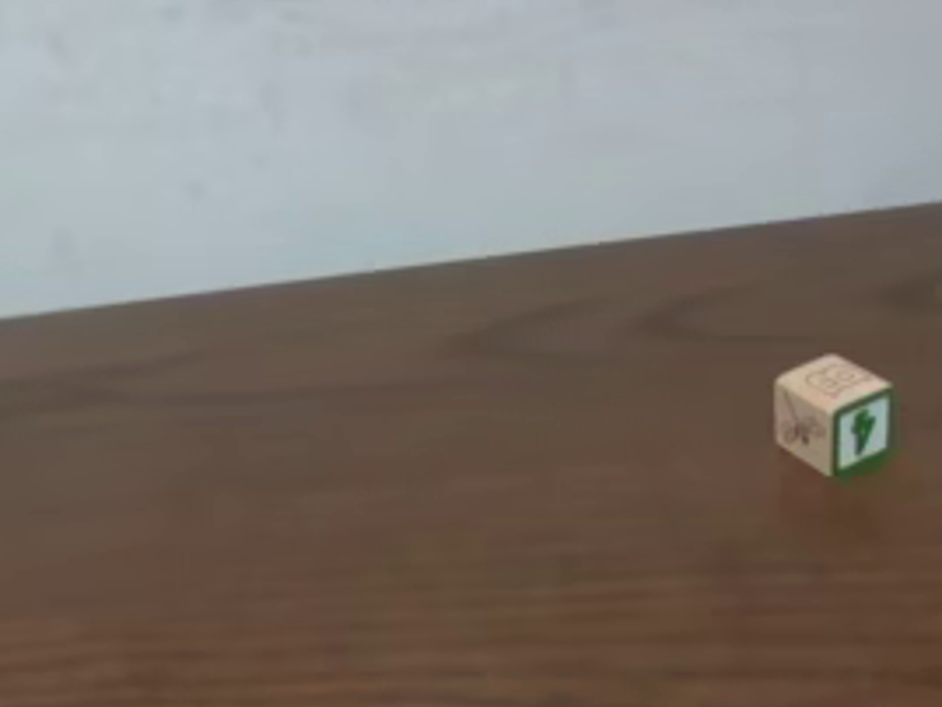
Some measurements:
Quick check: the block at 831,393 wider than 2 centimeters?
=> Yes
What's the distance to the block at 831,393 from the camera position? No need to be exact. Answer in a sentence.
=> The camera's distance to the block at 831,393 comes out to 40 centimeters.
